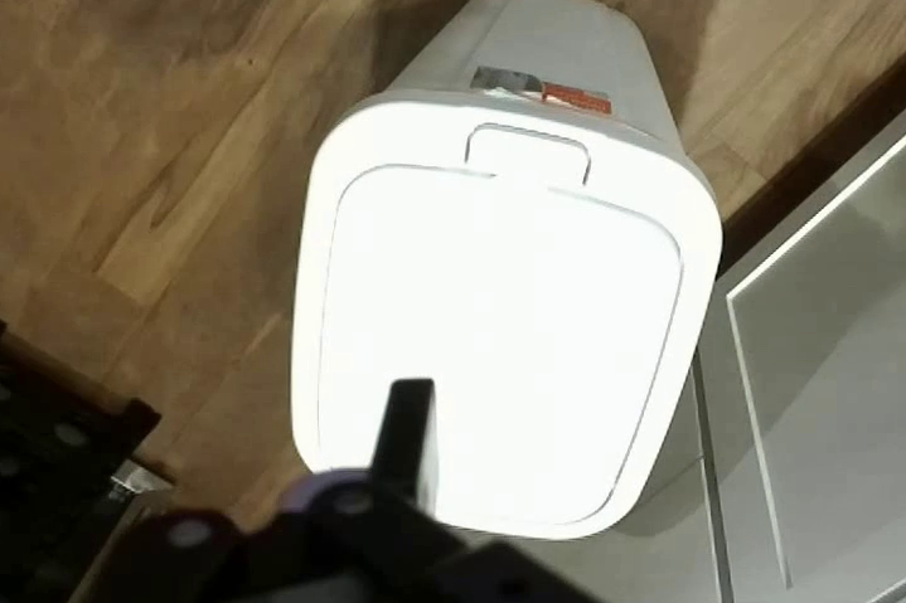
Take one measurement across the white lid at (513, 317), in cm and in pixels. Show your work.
Physical span ≈ 31.2 cm
Edges: (298, 281), (690, 348)
Span in the image = sqrt((690 - 298)^2 + (348 - 281)^2) = 398 px
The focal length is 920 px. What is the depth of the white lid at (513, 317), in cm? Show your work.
Depth = focal length * physical span / span in the image = 920 * 31.2 / 398 = 72.1 cm
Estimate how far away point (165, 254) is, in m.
1.414
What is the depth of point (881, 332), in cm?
86.1
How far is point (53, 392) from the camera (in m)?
1.537
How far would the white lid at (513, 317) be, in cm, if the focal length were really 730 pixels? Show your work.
Depth = focal length * physical span / span in the image = 730 * 31.2 / 398 = 57.2 cm
